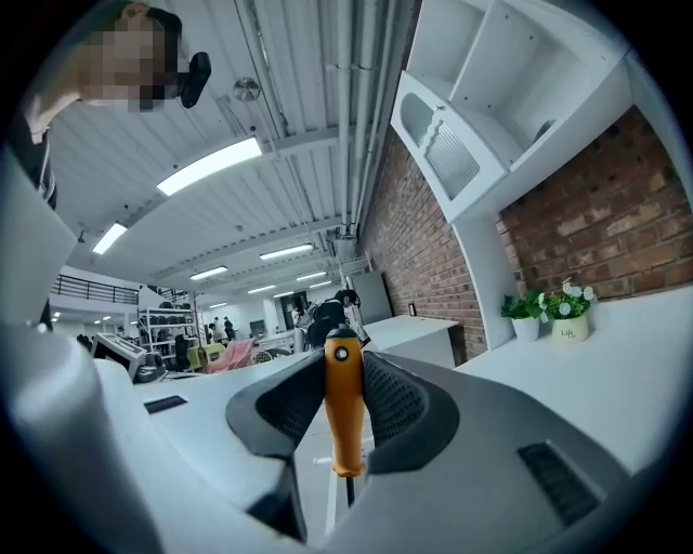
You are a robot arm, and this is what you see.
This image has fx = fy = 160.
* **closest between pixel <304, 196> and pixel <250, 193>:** Pixel <250, 193>
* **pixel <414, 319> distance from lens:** 1.62 metres
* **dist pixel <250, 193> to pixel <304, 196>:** 0.84 metres
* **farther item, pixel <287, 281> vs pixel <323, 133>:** Pixel <287, 281>
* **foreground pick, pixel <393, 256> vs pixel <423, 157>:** Pixel <423, 157>
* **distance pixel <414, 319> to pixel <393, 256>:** 0.83 metres
